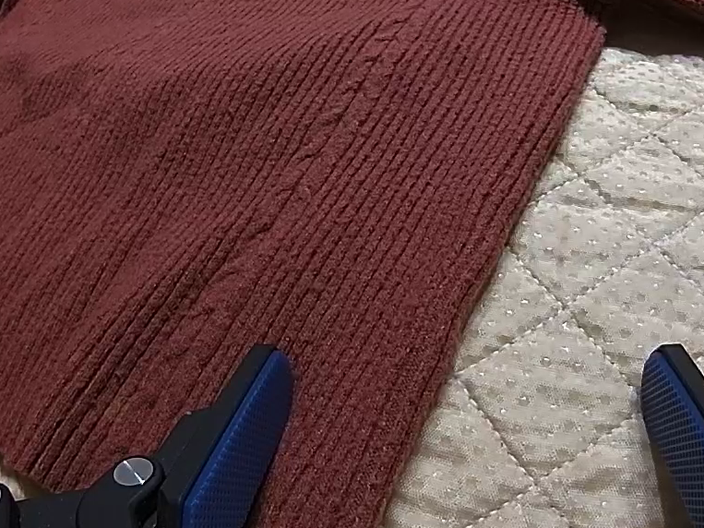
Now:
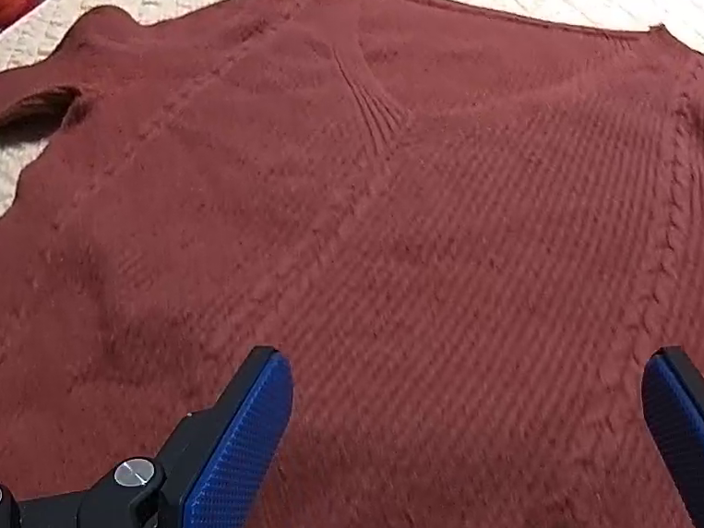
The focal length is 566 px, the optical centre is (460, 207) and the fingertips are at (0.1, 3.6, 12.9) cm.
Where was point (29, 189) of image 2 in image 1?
out of view
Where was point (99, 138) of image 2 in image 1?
[27, 10]
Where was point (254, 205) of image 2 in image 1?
[143, 6]
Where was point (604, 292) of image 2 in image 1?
out of view
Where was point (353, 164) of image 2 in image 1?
out of view
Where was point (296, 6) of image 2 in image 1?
out of view
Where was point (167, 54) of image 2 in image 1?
out of view
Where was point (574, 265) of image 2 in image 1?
out of view
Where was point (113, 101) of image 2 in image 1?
out of view
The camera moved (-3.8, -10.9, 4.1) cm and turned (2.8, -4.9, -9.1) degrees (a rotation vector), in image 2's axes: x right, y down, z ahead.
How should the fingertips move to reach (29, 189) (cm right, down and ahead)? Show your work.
Same point in image 1: out of view, so can't triangulate
Estimated depth ≈ 21.3 cm
Right of the camera ≈ -20.5 cm
Down from the camera ≈ -0.8 cm
Offset = (right, down, depth) - fingertips = (-20.5, -0.8, 21.3) - (0.1, 3.6, 12.9) = (-20.6, -4.4, 8.4) cm
If I closed now, would that point be between the fingertips? no
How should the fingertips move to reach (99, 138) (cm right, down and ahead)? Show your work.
Same point in image 1: (27, 10)
Lens distortion: too large to triangulate
Estimated depth ≈ 23.6 cm
Right of the camera ≈ -17.7 cm
Down from the camera ≈ -3.4 cm
Offset = (right, down, depth) - fingertips = (-17.7, -3.4, 23.6) - (0.1, 3.6, 12.9) = (-17.8, -7.0, 10.7) cm
If I closed now, would that point be between the fingertips? no
